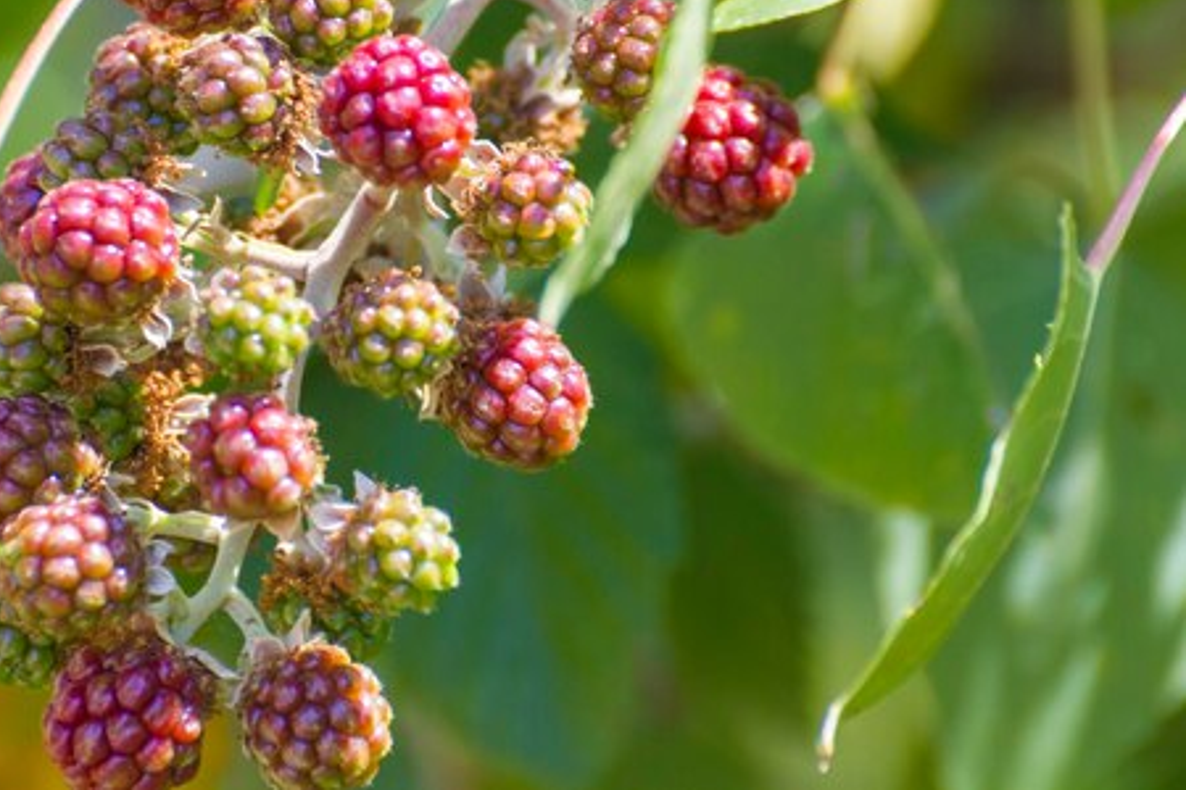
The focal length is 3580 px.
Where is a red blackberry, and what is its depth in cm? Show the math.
Position in the image: (734, 156)
Edges: (699, 227), (768, 82)
Span in pixels = √((768 - 699)² + (227 - 82)²) = 161 px
Actual span ≈ 1.5 cm
Depth = focal length × actual span / span in pixels = 3580 × 1.5 / 161 = 33.4 cm
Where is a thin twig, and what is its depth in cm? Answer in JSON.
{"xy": [61, 19], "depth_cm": 30.8}
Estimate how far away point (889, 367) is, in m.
0.418
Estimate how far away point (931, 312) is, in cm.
42.2
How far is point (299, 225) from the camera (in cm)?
33.0
